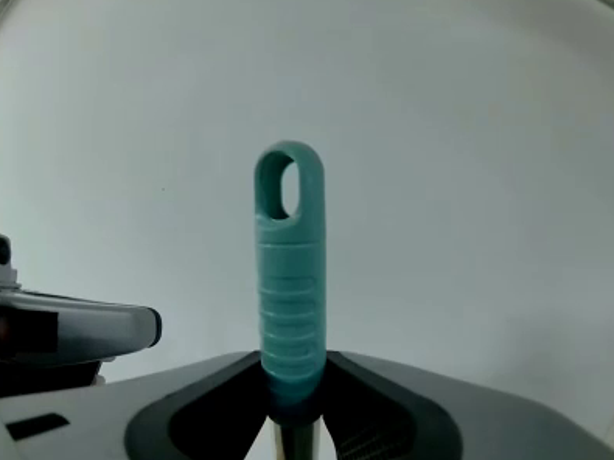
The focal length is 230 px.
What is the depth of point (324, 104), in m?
0.202
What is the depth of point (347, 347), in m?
0.208
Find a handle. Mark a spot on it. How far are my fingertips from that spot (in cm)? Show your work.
Where the fingertips would meet: pixel (287, 337), depth ≈ 10.7 cm
Handle: pixel (289, 240), depth ≈ 7.3 cm
Ahead = object depth − fingertip depth = 7.3 − 10.7 = -3.4 cm
Right of the fingertips ≈ 0.3 cm
Down from the fingertips ≈ -4.9 cm
Straight-line distance = √(ahead² + right² + down²) = √((-3.4)² + 0.3² + (-4.9)²) = 6.0 cm
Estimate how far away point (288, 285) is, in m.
0.075
